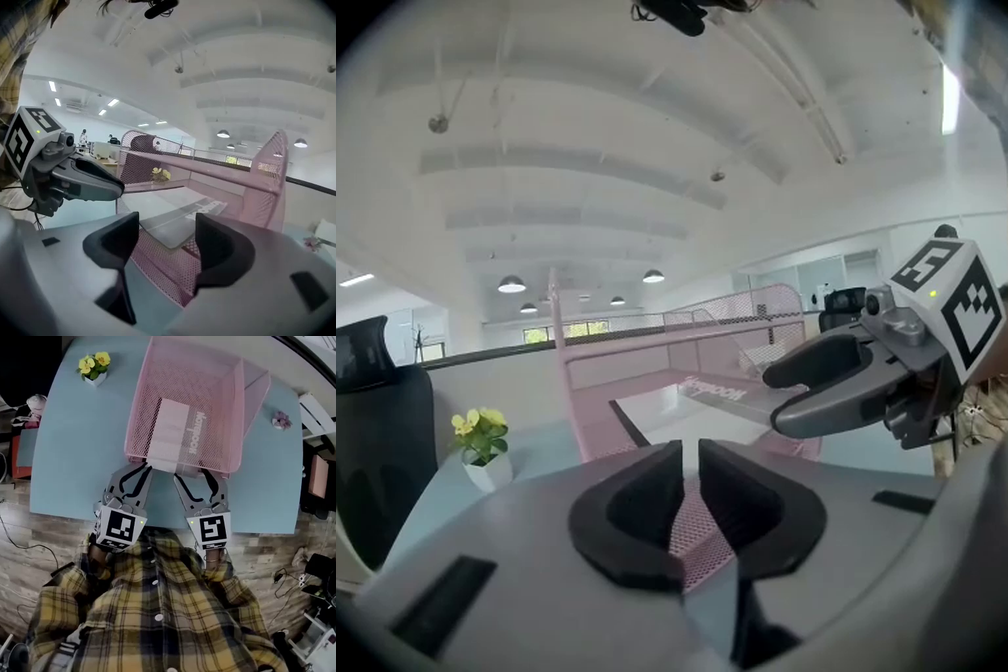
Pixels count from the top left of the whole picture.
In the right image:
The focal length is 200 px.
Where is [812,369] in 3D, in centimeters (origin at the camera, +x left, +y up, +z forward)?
(-14.0, -3.4, 16.8)

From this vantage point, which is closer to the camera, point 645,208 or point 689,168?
point 689,168

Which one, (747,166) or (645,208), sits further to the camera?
(645,208)

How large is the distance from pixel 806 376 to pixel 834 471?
144 mm

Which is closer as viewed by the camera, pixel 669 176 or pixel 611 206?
pixel 669 176

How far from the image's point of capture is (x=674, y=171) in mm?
2780

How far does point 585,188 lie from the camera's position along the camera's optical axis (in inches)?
114.40

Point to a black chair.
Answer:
(365,420)

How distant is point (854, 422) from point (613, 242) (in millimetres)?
5216

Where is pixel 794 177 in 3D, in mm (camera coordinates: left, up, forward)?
(-2127, 2860, 2589)

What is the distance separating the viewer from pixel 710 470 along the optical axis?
86 mm

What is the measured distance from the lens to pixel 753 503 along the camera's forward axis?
58mm

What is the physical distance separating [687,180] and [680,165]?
39.3 cm

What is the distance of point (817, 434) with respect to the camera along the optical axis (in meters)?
0.101

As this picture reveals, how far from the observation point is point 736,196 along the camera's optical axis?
336.2 centimetres

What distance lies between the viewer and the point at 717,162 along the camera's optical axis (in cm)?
259.0

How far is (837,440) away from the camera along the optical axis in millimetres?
274

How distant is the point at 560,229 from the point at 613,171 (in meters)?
1.789
